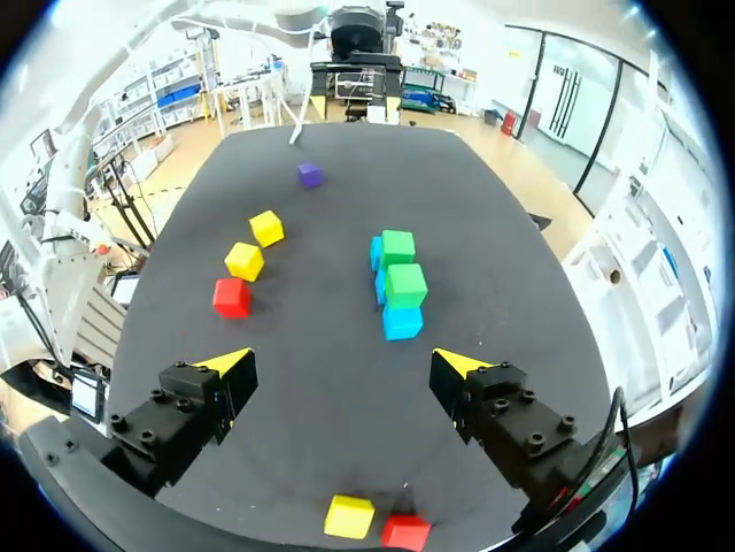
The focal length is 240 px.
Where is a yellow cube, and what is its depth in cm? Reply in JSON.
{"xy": [267, 224], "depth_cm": 28.2}
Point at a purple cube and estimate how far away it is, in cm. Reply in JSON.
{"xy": [310, 173], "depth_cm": 36.5}
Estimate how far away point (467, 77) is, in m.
2.95
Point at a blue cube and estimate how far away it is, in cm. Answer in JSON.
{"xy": [402, 322], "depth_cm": 21.2}
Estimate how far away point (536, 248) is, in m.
0.33
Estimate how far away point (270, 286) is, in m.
0.26
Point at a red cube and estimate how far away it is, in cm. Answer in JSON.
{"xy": [231, 301], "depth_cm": 21.4}
